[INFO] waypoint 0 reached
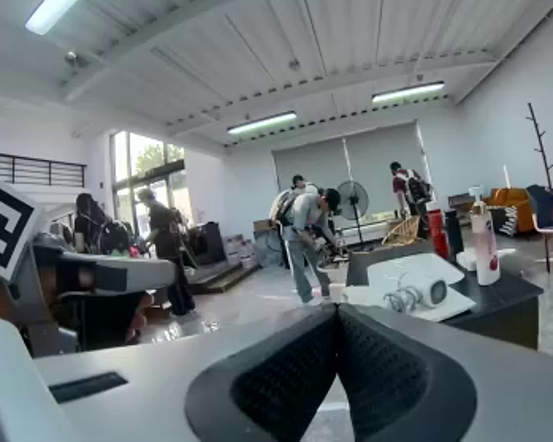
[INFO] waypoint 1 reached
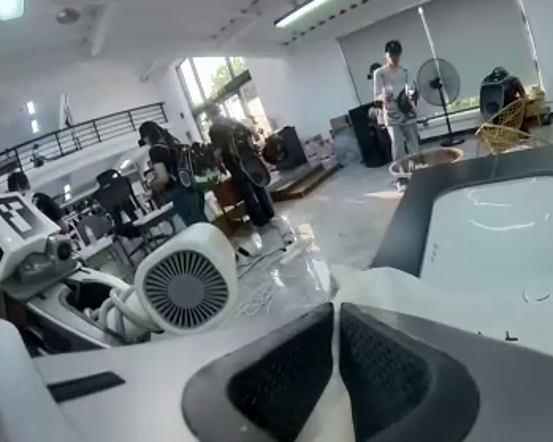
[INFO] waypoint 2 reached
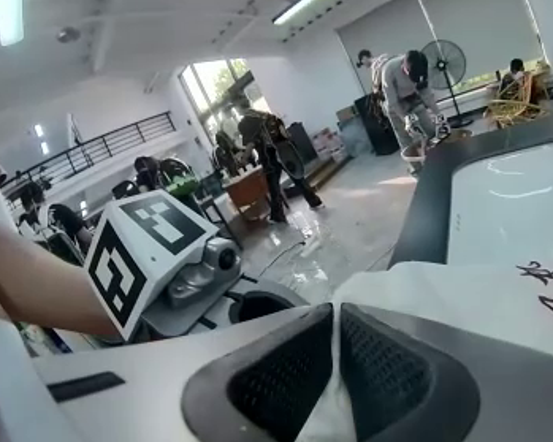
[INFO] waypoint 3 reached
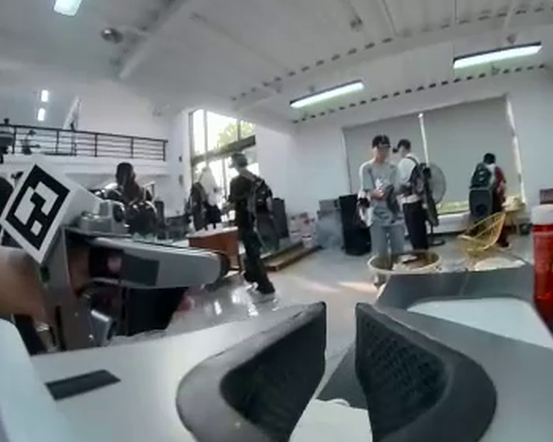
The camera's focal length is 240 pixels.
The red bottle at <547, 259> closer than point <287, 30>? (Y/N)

Y.

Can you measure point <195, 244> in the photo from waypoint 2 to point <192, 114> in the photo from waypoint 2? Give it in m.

Somewhere around 6.6 metres.

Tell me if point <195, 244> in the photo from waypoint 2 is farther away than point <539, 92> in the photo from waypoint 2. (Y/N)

N.

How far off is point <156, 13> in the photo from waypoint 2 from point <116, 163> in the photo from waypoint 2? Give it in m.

Looks like 4.3 metres.

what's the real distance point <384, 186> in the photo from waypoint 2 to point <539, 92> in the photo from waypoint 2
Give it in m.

That's roughly 3.1 metres.

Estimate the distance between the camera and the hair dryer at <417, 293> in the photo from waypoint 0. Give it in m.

About 0.5 metres.

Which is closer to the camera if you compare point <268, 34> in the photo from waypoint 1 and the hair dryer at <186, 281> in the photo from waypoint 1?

It looks like the hair dryer at <186, 281> in the photo from waypoint 1 is nearer.

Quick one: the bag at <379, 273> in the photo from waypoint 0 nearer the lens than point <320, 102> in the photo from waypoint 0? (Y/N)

Y.

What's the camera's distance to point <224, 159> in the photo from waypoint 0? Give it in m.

5.3 metres from the camera.

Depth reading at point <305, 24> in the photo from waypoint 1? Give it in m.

Its depth is about 3.7 metres.

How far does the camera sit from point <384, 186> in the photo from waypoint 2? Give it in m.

Point <384, 186> in the photo from waypoint 2 sits about 2.6 metres away.

